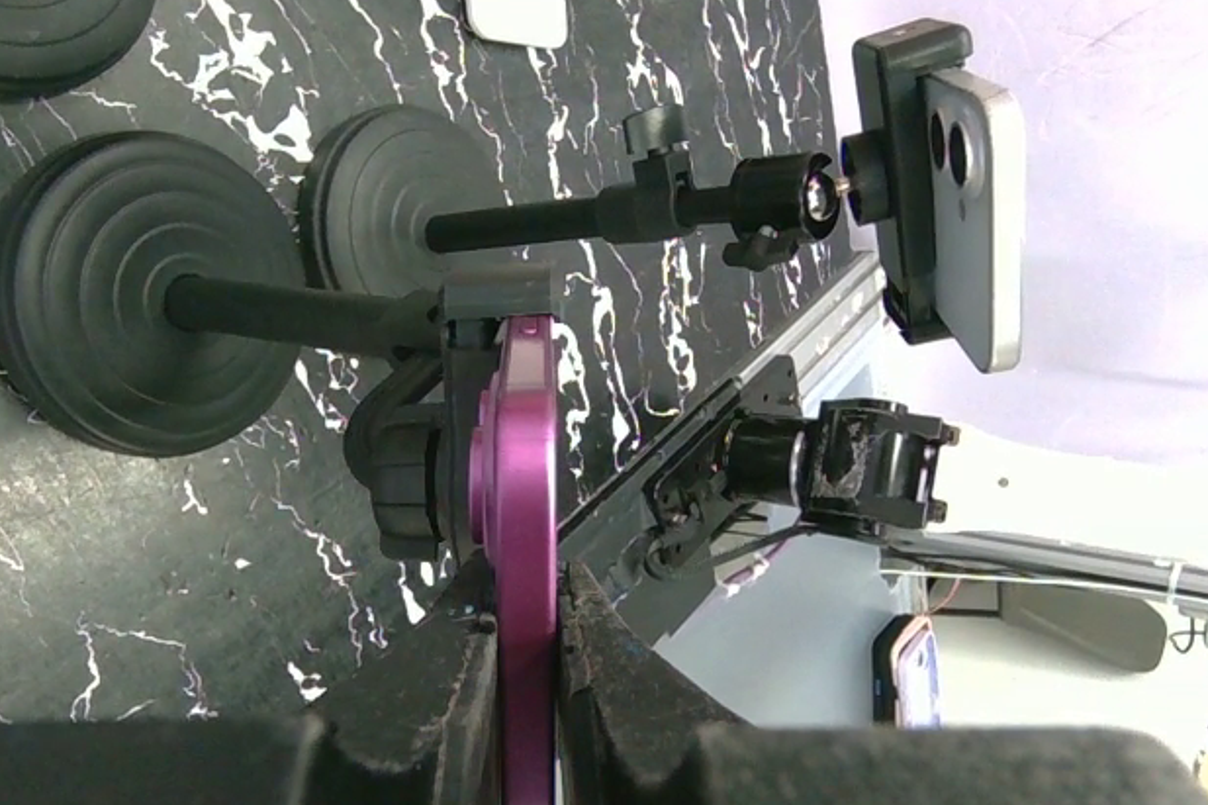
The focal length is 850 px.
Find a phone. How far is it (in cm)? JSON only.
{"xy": [979, 163], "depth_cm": 19.4}
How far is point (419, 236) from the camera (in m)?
0.371
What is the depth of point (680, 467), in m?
0.562
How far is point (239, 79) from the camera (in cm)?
32.2
